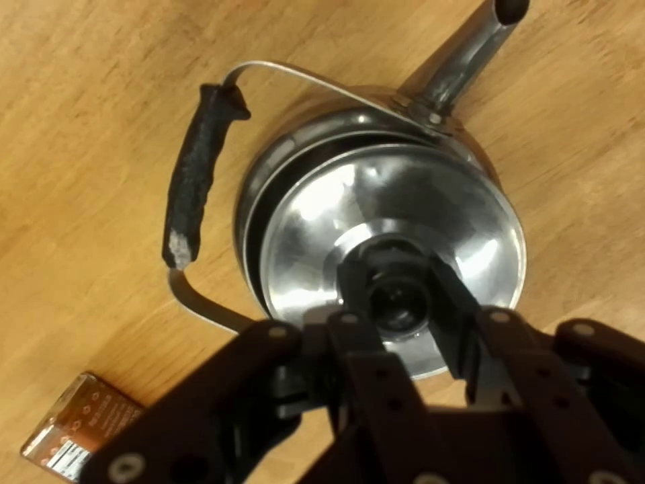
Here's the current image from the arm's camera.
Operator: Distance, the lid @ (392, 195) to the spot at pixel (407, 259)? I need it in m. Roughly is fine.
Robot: 0.02 m
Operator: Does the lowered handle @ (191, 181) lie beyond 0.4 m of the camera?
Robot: no
